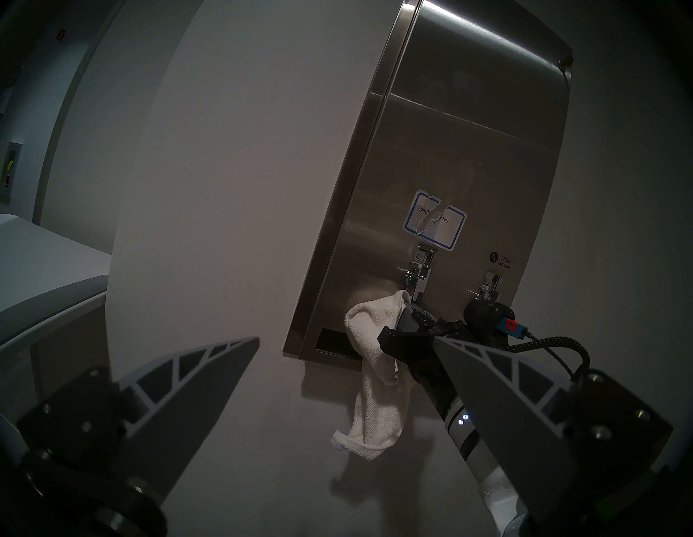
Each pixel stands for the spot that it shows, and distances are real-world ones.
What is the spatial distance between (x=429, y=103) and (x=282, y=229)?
27.5 cm

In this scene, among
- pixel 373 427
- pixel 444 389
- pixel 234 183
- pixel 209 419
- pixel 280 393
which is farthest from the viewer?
pixel 280 393

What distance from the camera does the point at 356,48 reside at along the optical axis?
35.6 cm

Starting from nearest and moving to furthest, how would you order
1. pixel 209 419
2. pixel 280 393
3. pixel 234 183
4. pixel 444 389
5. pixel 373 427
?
1. pixel 209 419
2. pixel 444 389
3. pixel 373 427
4. pixel 234 183
5. pixel 280 393

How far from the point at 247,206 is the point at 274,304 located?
6.04 inches

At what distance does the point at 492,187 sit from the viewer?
378 millimetres

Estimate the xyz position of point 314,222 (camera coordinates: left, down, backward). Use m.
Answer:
(0.046, -0.070, -0.393)

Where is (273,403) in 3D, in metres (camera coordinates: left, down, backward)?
(0.122, 0.227, -0.429)

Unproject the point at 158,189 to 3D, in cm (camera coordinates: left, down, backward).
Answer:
(27.5, -11.8, -35.3)

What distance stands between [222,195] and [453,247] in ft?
1.138

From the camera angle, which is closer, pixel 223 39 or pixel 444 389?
pixel 444 389

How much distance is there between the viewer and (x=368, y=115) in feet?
1.123

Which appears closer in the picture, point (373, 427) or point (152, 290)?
point (373, 427)

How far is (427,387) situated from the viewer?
24.4cm

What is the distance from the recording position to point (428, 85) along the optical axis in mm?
337

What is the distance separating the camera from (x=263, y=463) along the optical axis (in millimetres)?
446

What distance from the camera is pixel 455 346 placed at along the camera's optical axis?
0.305ft

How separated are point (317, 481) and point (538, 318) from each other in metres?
0.544

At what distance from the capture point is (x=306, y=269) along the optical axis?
0.404m

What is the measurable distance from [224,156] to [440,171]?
310mm

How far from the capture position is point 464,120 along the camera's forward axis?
13.93 inches

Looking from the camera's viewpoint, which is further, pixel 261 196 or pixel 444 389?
pixel 261 196

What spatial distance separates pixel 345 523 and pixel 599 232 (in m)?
0.857
